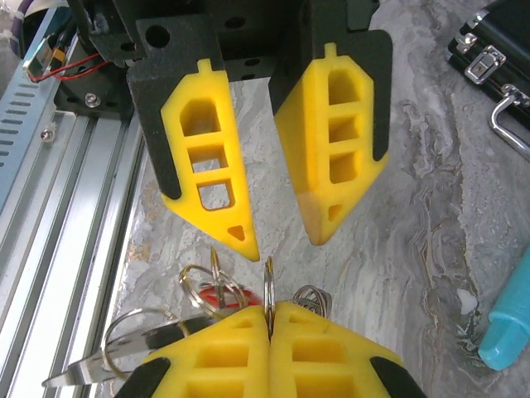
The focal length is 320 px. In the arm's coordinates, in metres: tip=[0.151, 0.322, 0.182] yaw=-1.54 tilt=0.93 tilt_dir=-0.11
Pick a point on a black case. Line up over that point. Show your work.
Black case: pixel (490, 49)
Spot straight below the gripper: (230, 350)
Error right in the image ≈ 0.277 m
Error up in the image ≈ 0.300 m
Image right, in the arm's axes = (cos(yaw), sin(yaw)) = (cos(-1.54), sin(-1.54)) = (0.031, -1.000)
Image up, in the arm's axes = (-sin(yaw), cos(yaw)) = (1.000, 0.031)
Move = error right · image right + error up · image up = 0.277 · (0.031, -1.000) + 0.300 · (1.000, 0.031) = (0.309, -0.268) m
Target = tip + move = (0.151, 0.322) + (0.309, -0.268) = (0.460, 0.054) m
Length of the move = √(0.309² + (-0.268)²) = 0.409 m
Lined up before moving (within 0.02 m)? 0.409 ≥ 0.02, so no
